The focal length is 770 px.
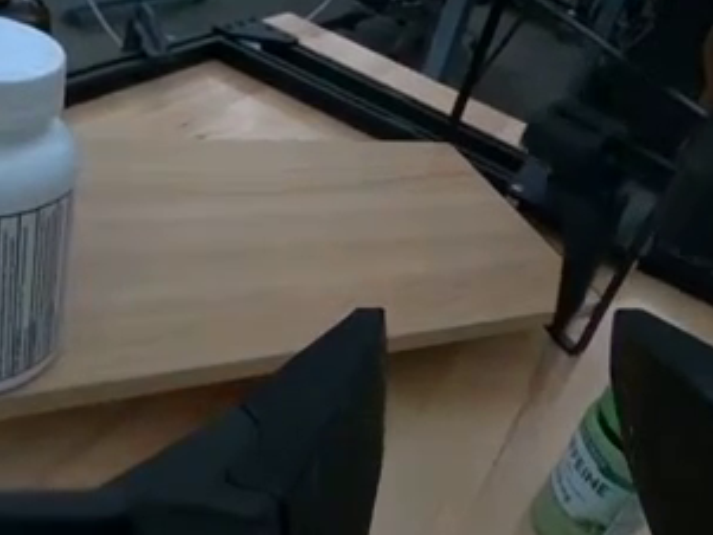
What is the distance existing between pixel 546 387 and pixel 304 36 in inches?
18.93

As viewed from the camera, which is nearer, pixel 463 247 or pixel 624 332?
pixel 624 332

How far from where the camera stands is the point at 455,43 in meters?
2.232

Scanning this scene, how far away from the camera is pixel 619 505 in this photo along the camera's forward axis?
1.111 ft

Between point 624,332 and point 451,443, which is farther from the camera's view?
point 451,443

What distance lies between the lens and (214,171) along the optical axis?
0.474 metres

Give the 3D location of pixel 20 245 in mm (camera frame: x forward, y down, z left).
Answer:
(270, -8, 112)

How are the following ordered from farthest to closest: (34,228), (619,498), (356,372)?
(619,498), (34,228), (356,372)

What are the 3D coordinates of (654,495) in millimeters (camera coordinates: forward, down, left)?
(89, 27, -35)

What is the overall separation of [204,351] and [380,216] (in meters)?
0.168

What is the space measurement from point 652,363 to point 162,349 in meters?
0.288

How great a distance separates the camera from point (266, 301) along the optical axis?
1.283ft

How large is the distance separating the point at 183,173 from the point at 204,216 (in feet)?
0.139

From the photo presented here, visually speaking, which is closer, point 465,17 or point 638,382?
point 638,382

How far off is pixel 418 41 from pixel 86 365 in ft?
9.257

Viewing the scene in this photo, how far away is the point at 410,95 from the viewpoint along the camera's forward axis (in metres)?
0.743

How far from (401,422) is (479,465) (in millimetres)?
46

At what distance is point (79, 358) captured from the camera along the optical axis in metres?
0.332

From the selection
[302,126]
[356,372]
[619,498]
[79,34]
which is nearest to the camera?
[356,372]

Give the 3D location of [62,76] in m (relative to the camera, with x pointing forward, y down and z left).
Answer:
(0.255, -0.062, 0.094)

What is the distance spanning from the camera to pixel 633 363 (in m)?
0.094

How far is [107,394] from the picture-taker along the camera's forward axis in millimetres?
331

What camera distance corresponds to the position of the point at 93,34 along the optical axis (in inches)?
95.54
